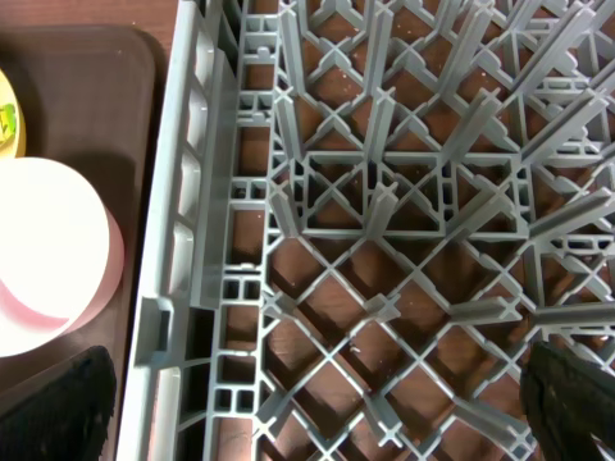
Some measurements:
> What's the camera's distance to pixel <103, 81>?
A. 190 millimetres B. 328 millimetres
B
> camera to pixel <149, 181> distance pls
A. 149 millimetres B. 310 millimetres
B
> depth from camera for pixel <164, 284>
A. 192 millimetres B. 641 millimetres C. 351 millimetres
A
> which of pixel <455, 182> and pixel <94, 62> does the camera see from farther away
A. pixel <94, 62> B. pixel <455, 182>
A
